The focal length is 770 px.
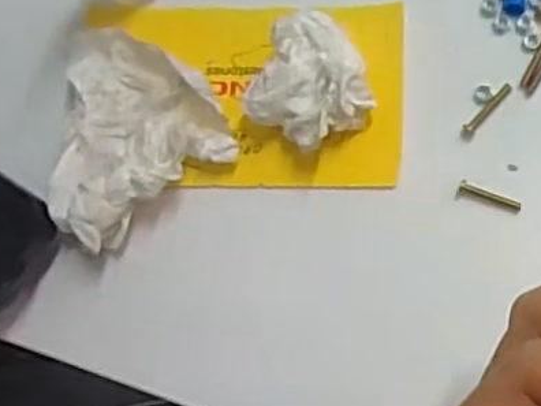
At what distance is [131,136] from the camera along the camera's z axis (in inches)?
13.17

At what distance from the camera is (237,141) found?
0.336 metres

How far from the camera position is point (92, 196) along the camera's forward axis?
1.079 feet

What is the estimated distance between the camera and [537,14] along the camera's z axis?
0.306 metres

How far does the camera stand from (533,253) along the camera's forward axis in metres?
0.294

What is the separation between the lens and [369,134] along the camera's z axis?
0.321 m

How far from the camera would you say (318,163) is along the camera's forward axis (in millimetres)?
327

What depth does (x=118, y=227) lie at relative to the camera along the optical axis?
33.6 cm

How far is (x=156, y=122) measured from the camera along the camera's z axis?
1.095 feet
